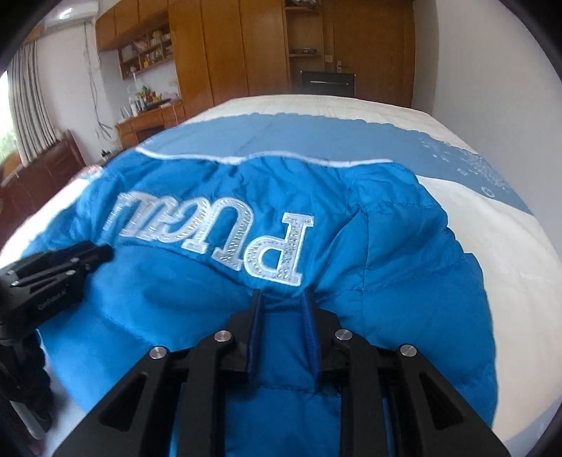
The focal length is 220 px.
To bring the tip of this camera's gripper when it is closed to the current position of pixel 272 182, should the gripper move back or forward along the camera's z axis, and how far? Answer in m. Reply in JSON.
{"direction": "forward", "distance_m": 0.045}

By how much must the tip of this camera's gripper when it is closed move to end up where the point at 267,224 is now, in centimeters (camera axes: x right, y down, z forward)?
(-1.1, -4.8, 1.6)

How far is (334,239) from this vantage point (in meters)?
0.129

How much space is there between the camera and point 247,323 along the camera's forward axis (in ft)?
0.276

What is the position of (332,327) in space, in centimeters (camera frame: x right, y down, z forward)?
(2.1, 3.6, 8.2)

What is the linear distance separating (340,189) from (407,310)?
0.108 meters

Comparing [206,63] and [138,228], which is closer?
[138,228]

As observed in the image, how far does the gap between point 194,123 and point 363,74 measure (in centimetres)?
210.6

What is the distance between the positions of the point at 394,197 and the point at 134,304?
7.22 inches

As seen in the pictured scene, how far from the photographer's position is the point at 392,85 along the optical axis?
1.668 metres

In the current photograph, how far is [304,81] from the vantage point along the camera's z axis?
1.335 m

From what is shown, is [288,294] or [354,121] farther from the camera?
[354,121]

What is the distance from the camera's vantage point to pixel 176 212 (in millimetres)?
157

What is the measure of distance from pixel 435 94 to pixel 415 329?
2.106m

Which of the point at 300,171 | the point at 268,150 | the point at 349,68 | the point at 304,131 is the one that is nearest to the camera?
the point at 300,171

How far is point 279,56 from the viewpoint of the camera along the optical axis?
1294mm

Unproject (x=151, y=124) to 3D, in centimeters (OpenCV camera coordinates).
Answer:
(-140.2, -125.6, 177.3)

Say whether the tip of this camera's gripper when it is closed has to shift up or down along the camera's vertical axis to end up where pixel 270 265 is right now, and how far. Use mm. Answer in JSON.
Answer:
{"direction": "up", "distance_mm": 22}

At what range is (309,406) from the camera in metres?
0.068

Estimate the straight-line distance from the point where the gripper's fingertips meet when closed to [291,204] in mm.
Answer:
69

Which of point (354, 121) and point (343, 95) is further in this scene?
point (343, 95)

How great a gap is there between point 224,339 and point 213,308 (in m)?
0.036

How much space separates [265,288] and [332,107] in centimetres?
66.4

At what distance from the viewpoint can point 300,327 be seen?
0.101m

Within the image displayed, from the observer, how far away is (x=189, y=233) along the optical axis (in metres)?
0.140

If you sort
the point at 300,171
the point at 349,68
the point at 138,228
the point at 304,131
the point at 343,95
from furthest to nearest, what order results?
the point at 349,68
the point at 343,95
the point at 304,131
the point at 300,171
the point at 138,228

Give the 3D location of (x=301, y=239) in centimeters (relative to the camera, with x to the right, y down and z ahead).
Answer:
(1.2, -0.1, 13.4)
